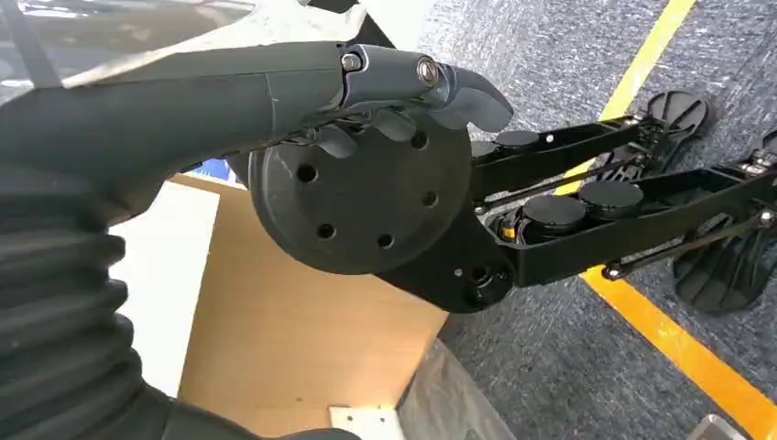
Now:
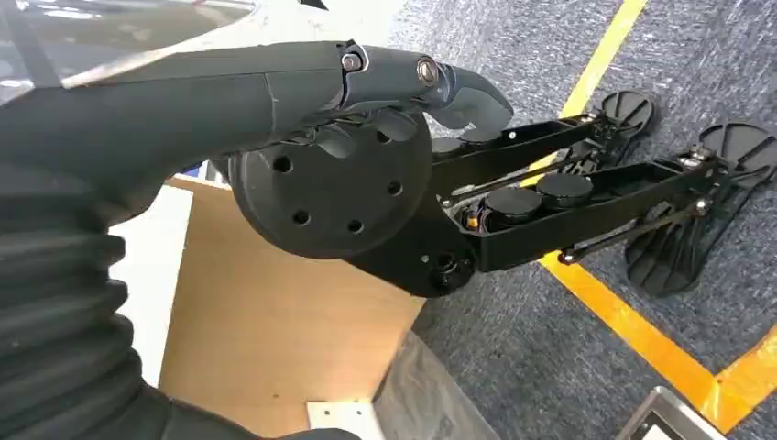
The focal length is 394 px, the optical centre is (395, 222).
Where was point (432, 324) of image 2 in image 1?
[460, 333]
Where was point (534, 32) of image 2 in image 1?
[572, 29]
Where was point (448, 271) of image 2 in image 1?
[482, 286]
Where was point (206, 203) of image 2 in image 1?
[235, 206]
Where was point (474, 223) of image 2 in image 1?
[510, 233]
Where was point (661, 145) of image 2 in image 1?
[715, 149]
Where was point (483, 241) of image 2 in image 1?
[520, 254]
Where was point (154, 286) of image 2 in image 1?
[177, 291]
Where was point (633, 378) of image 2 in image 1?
[681, 403]
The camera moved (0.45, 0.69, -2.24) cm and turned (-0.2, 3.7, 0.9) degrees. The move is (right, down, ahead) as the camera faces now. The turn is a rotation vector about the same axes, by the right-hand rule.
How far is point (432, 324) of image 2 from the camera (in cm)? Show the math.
In image 1: (460, 333)
Lens distortion: small
Without the rotation = (460, 333) rotated by (0.2, -3.7, -0.9) degrees = (436, 330)
Shift in y = 330 - 324 = 6 px, too small to triangulate
Depth ~ 98.4 cm
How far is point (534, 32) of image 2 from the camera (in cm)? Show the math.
In image 1: (572, 29)
Lens distortion: small
Without the rotation = (572, 29) rotated by (0.2, -3.7, -0.9) degrees = (540, 30)
Shift in x = 540 - 534 = 6 px, too small to triangulate
Depth ~ 88.7 cm
